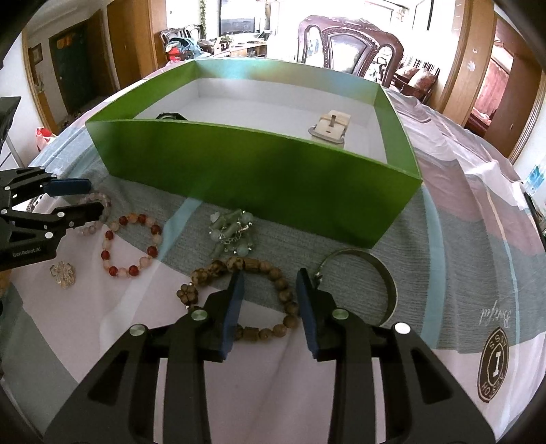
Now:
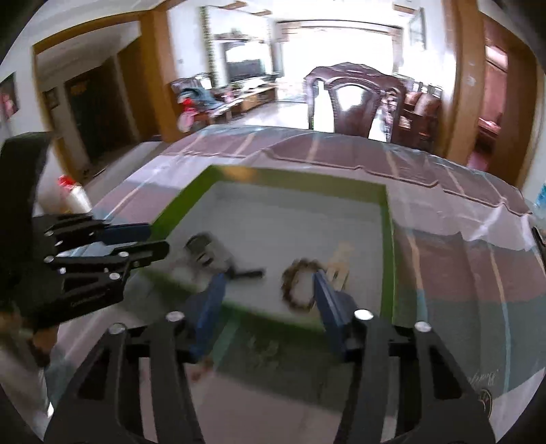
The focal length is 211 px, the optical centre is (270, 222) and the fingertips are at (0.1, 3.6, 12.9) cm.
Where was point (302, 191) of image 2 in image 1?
[290, 85]
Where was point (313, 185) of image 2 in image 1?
[303, 79]
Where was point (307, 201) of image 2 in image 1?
[295, 96]
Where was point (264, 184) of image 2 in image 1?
[249, 78]
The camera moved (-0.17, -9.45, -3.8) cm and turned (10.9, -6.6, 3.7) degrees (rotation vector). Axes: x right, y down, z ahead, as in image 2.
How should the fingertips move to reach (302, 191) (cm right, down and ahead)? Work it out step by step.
In image 1: (290, 85)
Lens distortion: too large to triangulate
Depth: about 30.5 cm
Right of the camera = (x - centre x) * depth / focal length = (302 - 270) * 30.5 / 211 = 4.6 cm
Down from the camera = (y - centre y) * depth / focal length = (191 - 222) * 30.5 / 211 = -4.5 cm
Offset = (right, down, depth) - fingertips = (4.6, -4.5, 30.5) - (0.1, 3.6, 12.9) = (4.5, -8.1, 17.6) cm
Between the fingers? no
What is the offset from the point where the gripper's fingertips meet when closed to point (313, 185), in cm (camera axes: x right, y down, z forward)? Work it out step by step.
In image 1: (303, 79)
Lens distortion: too large to triangulate
Depth: about 29.3 cm
Right of the camera: about 6.2 cm
Down from the camera: about -5.1 cm
Offset = (right, down, depth) - fingertips = (6.2, -5.1, 29.3) - (0.1, 3.6, 12.9) = (6.1, -8.7, 16.4) cm
Between the fingers? no
